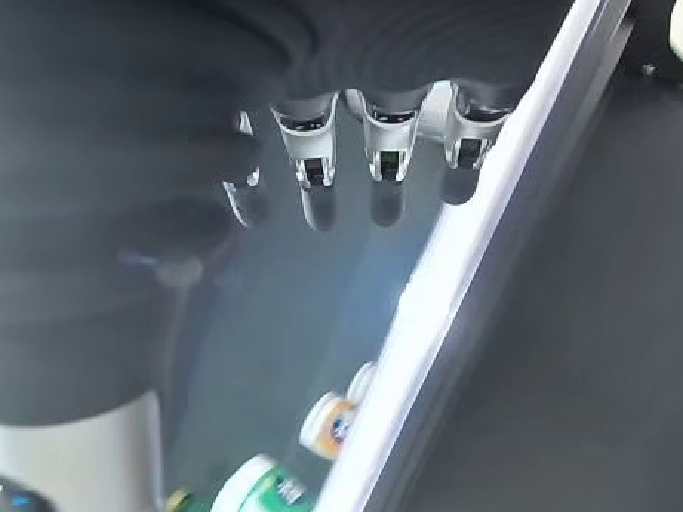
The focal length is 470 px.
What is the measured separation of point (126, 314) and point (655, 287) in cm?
48.3

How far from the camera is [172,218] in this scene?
0.217ft

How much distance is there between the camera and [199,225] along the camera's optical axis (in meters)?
0.068

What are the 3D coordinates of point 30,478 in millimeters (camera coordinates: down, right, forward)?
(35, -49, 73)

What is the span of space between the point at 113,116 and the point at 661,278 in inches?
19.34

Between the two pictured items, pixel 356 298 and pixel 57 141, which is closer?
pixel 57 141

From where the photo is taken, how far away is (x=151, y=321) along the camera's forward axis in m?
0.071

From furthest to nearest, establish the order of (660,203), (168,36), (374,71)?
(660,203)
(374,71)
(168,36)

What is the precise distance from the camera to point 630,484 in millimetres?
445

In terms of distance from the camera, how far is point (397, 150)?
0.150 m

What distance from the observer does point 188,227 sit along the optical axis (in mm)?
68

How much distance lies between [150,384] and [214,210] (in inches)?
1.20

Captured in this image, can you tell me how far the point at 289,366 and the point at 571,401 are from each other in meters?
0.308

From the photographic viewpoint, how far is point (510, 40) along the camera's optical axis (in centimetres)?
7.1

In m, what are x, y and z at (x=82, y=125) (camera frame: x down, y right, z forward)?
(-0.014, -0.029, 0.054)

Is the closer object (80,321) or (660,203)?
(80,321)

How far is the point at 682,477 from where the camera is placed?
1.390 feet

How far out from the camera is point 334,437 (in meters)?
0.350

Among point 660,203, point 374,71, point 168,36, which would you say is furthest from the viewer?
point 660,203

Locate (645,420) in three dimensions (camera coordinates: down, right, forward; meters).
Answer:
(0.160, 0.295, 0.437)

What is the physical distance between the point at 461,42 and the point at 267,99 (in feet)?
0.099

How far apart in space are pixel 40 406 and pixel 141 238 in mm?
30
